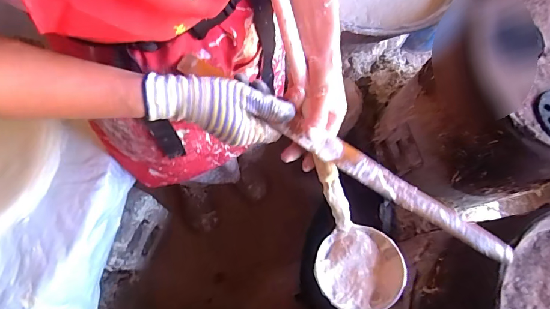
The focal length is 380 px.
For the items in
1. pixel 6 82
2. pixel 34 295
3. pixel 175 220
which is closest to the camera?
pixel 6 82

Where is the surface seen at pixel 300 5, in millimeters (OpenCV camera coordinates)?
(30, -173, 424)

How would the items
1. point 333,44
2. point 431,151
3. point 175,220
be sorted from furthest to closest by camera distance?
point 175,220 → point 431,151 → point 333,44

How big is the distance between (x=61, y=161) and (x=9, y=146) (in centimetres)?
9.2

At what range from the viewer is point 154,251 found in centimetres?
125.8

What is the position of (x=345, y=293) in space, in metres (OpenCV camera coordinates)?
(0.078, 0.153, 0.427)

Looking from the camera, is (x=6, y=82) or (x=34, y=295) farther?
(x=34, y=295)

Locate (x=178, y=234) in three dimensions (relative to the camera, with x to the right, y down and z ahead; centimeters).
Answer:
(-32.7, 27.0, 128.7)

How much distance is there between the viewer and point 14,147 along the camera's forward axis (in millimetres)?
690

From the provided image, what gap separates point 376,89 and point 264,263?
68.6 cm

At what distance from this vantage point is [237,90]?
0.390m

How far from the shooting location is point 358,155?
422 millimetres

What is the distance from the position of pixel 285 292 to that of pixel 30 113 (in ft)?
3.599

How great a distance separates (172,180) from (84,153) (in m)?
0.183

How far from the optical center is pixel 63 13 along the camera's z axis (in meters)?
0.266

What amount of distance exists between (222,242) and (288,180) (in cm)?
31.2

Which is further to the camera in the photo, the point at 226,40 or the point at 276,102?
the point at 226,40

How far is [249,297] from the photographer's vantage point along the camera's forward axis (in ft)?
4.187

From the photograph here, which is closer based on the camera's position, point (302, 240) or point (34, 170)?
point (34, 170)

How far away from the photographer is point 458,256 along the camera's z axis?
0.673 metres

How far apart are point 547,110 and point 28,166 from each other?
0.975 m

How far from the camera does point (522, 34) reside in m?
0.640

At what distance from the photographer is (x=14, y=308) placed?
2.097 ft
